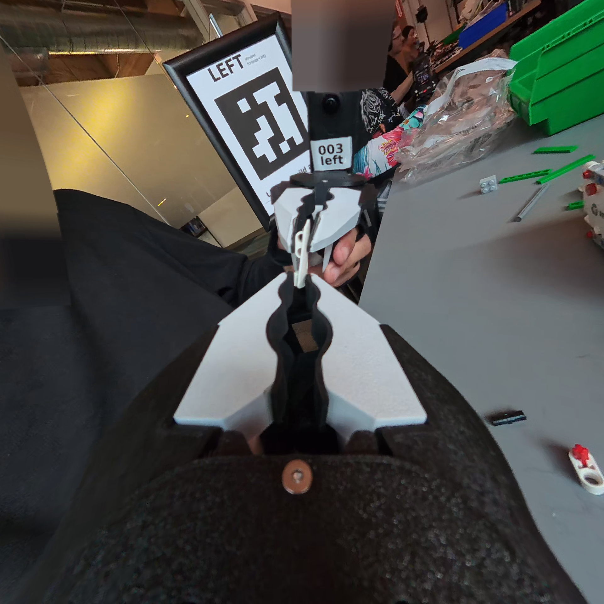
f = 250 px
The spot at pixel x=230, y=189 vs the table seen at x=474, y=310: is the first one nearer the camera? No.
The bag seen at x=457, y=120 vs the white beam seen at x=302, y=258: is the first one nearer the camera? No.
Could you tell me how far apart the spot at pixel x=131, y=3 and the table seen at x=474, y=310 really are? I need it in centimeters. 446.2 cm.
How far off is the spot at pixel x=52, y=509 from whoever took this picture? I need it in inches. 7.8 in.
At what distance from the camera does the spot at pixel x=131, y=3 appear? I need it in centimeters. 268.0 cm.
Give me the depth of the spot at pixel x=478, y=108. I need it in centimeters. 40.4 cm.
